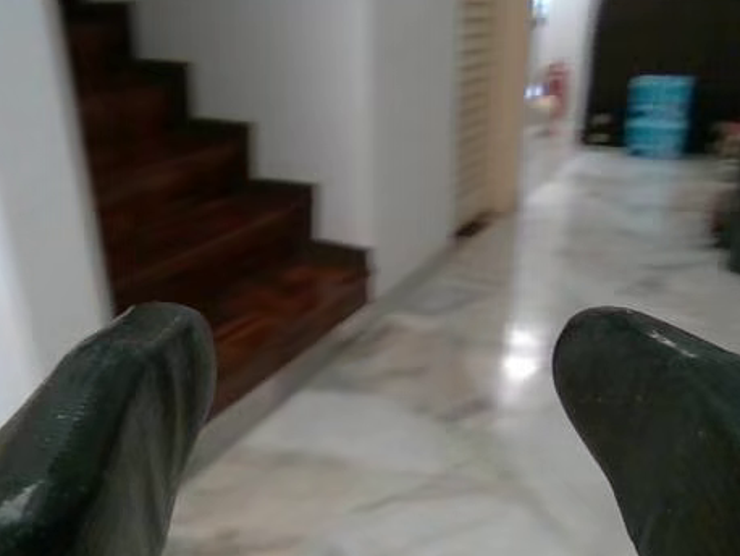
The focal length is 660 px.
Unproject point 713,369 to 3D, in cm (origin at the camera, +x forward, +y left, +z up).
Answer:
(7.5, -3.8, -1.0)

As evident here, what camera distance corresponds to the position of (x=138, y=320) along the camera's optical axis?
0.279ft

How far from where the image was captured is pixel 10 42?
0.868 metres

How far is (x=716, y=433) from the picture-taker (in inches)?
2.70

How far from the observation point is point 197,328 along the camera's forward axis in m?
0.096

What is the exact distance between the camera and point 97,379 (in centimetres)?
6.8

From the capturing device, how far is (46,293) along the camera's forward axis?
944 mm

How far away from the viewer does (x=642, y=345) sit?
8.5 centimetres

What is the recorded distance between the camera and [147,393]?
0.072m

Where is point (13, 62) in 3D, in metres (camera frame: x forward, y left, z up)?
(0.874, 0.481, 0.291)

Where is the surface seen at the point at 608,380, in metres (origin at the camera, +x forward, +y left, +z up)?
(0.091, -0.032, -0.014)

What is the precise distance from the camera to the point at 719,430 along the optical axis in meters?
0.068
